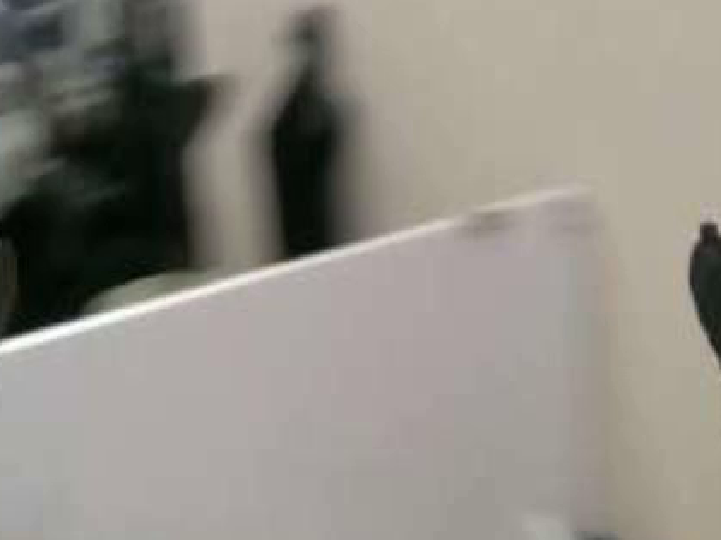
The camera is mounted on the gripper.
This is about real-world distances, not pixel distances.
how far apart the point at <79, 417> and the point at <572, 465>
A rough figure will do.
68 centimeters
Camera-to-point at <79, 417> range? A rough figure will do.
73 centimeters
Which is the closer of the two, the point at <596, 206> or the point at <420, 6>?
the point at <596, 206>
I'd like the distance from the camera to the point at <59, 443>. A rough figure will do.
72 centimeters
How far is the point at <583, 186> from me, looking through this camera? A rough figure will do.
109 centimeters
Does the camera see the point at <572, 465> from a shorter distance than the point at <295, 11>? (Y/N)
Y
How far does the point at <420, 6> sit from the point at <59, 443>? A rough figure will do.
78 centimeters
